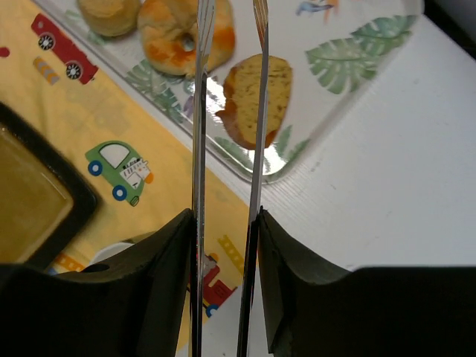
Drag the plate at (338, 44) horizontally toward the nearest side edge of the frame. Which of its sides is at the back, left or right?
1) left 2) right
1
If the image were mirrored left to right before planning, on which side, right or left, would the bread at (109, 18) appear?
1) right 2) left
1
